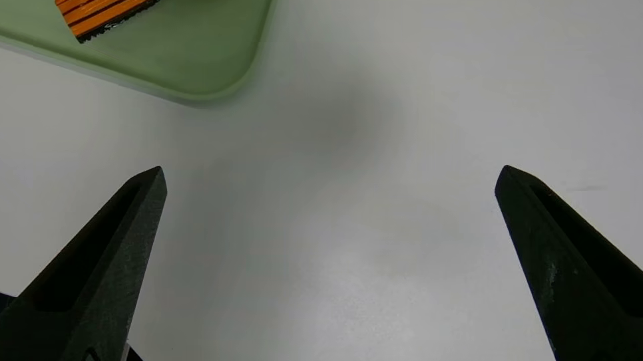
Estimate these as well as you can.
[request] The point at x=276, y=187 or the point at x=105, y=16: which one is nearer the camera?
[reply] the point at x=105, y=16
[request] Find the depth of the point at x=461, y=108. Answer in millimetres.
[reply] about 251 mm
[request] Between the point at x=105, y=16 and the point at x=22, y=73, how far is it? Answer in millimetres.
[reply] about 74 mm
